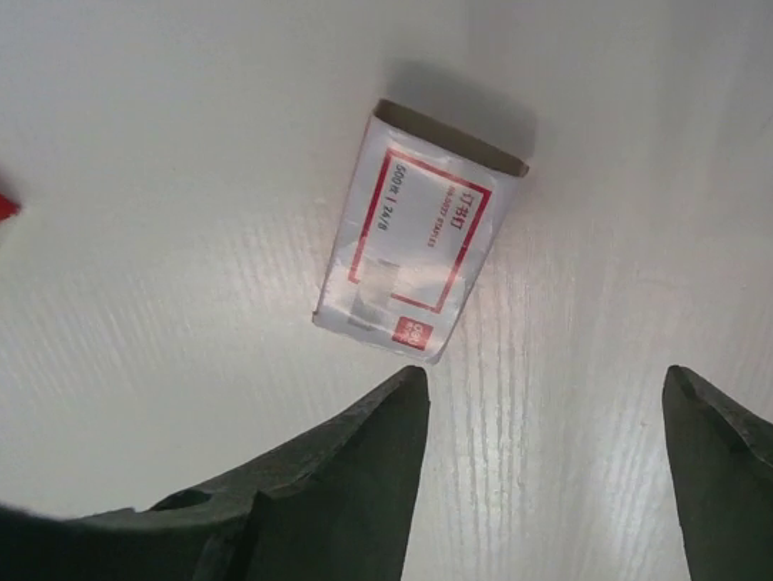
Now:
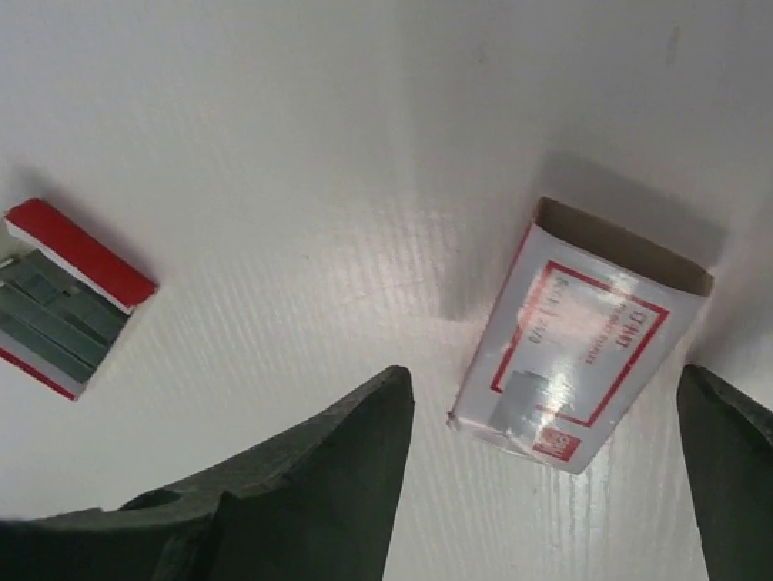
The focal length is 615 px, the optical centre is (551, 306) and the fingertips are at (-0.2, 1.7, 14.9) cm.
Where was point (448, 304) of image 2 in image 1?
[303, 197]
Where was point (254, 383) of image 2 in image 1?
[123, 305]
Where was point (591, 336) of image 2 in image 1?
[430, 219]
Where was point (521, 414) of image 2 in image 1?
[377, 305]
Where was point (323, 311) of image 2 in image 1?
[188, 222]
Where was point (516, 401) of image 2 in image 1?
[372, 291]
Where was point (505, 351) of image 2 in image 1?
[358, 241]
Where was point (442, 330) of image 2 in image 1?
[300, 224]
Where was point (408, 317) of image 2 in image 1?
[270, 220]
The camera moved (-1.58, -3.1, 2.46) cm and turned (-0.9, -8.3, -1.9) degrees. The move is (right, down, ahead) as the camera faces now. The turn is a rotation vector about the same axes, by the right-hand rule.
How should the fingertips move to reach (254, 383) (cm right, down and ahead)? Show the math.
In image 1: (123, 305)
Lens distortion: small
Corrected for the turn = (123, 305) rotated by (0.9, 8.3, 1.9) degrees = (244, 284)
Shift in y = 284 - 383 = -99 px
Pixels from centre = 284 - 306 = -22 px
Depth = (focal length * move down - pixels from centre * move ahead) / shift = (615 * (-3.1) - (-22) * 2.46) / (-99) = (-1906.5 - (-54.12)) / (-99) = -1852.38 / (-99) = 18.7 cm
Right of the camera = (x - centre x) * depth / focal length = (254 - 551) * 18.7 / 615 = -9.0 cm
Down from the camera = (y - centre y) * depth / focal length = (383 - 306) * 18.7 / 615 = 2.3 cm
Offset = (right, down, depth) - fingertips = (-9.0, 2.3, 18.7) - (-0.2, 1.7, 14.9) = (-8.8, 0.6, 3.8) cm
Between the fingers? no
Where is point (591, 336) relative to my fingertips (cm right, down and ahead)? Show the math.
In image 1: (430, 219)
Lens distortion: small
Corrected for the turn = (430, 219) rotated by (0.9, 8.3, 1.9) degrees = (523, 208)
Shift in y = 208 - 336 = -128 px
Pixels from centre = 208 - 306 = -98 px
Depth = (focal length * move down - pixels from centre * move ahead) / shift = (615 * (-3.1) - (-98) * 2.46) / (-128) = (-1906.5 - (-241.08)) / (-128) = -1665.42 / (-128) = 13.0 cm
Right of the camera = (x - centre x) * depth / focal length = (591 - 551) * 13.0 / 615 = 0.8 cm
Down from the camera = (y - centre y) * depth / focal length = (336 - 306) * 13.0 / 615 = 0.6 cm
Offset = (right, down, depth) - fingertips = (0.8, 0.6, 13.0) - (-0.2, 1.7, 14.9) = (1.0, -1.1, -1.9) cm
Between the fingers? no
